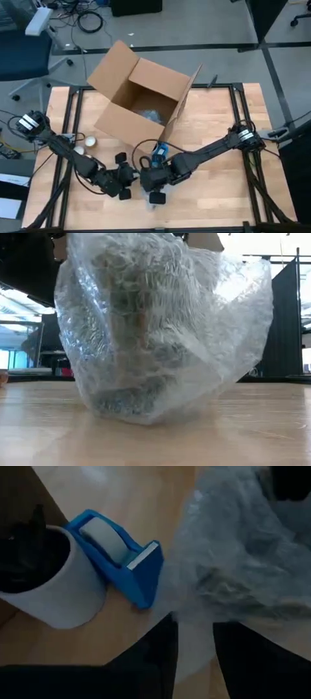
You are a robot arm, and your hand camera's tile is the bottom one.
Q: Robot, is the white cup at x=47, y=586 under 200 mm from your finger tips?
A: Yes.
